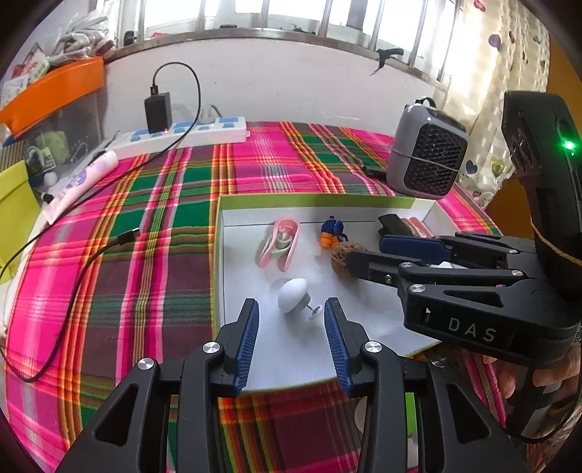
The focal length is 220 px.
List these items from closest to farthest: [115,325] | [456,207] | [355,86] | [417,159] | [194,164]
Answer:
[115,325] → [417,159] → [194,164] → [456,207] → [355,86]

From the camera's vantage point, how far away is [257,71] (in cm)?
38.0

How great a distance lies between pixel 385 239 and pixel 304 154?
216 millimetres

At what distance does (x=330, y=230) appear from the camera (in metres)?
0.19

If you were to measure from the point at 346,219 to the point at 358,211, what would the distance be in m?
0.01

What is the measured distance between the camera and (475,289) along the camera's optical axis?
65mm

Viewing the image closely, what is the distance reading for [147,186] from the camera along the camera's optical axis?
230 mm

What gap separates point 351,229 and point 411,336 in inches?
4.63

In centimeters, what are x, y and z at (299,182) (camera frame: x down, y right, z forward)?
(-7.8, 1.0, 26.4)

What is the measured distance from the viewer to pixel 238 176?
0.849 ft

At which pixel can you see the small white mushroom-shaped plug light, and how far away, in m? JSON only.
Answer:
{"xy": [293, 295], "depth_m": 0.135}

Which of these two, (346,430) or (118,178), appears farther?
(118,178)

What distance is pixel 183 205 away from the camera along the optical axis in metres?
0.21

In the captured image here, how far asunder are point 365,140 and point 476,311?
458mm

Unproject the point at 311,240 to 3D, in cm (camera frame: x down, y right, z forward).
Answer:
(-0.6, 1.9, 20.0)

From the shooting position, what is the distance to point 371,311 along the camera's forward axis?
0.16 metres

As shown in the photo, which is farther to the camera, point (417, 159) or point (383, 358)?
point (417, 159)

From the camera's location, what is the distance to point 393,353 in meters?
0.07
